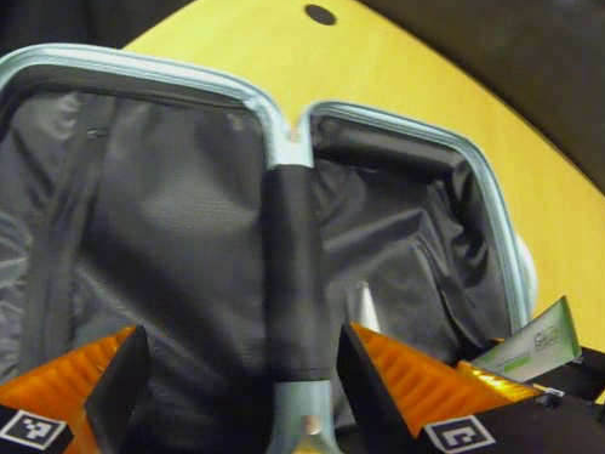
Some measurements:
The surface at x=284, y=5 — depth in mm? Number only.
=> 487
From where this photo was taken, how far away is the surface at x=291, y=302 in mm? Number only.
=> 233
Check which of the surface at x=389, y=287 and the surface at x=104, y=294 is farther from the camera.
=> surface at x=389, y=287
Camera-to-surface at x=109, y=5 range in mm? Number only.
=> 625
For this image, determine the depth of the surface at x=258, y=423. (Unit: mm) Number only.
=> 224
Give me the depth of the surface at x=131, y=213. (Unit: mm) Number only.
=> 239
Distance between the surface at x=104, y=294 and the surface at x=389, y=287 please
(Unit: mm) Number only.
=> 231
